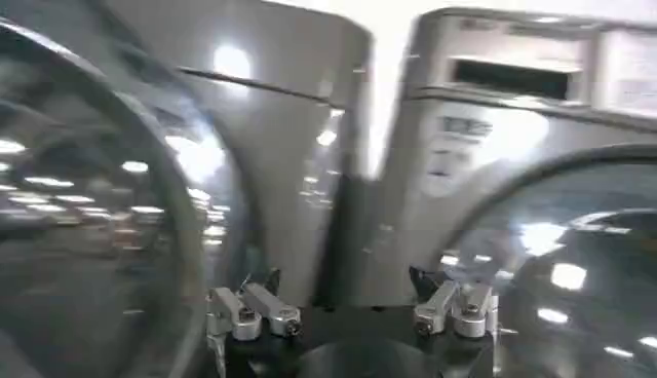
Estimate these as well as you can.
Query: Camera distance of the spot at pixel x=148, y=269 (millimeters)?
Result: roughly 495 millimeters
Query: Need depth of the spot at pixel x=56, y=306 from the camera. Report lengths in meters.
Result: roughly 0.488 meters
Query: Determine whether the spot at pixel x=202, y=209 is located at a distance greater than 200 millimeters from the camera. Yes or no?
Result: yes
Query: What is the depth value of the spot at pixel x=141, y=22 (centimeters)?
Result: roughly 50.7 centimeters
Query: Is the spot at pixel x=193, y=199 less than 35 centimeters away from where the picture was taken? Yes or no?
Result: no
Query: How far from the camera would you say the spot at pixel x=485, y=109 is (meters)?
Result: roughly 0.445 meters
